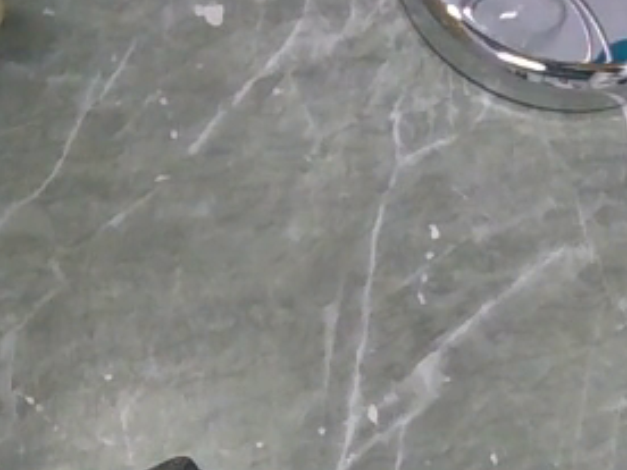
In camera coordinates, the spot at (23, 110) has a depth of 424 millimetres.
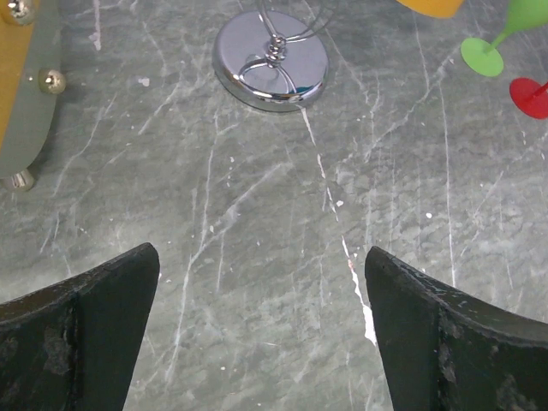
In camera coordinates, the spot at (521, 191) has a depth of 481 millimetres.
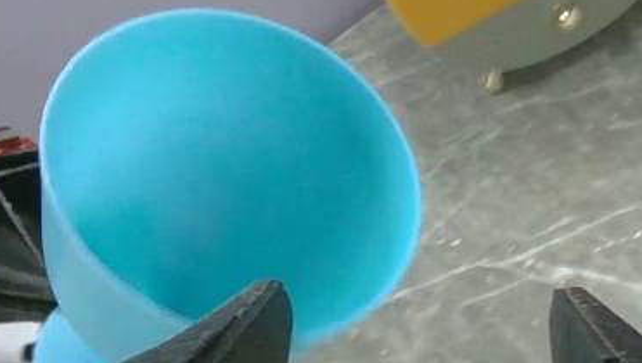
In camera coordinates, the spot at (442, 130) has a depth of 663 millimetres.
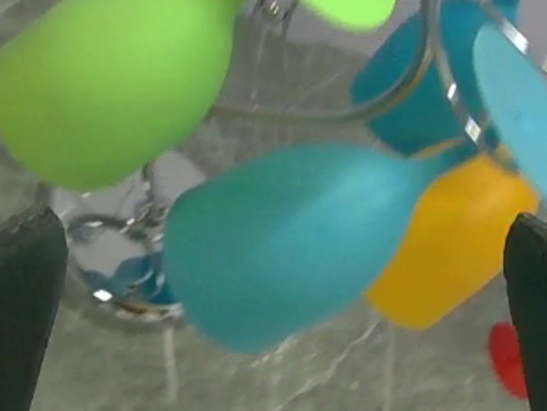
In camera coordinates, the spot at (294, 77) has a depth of 730 millimetres.
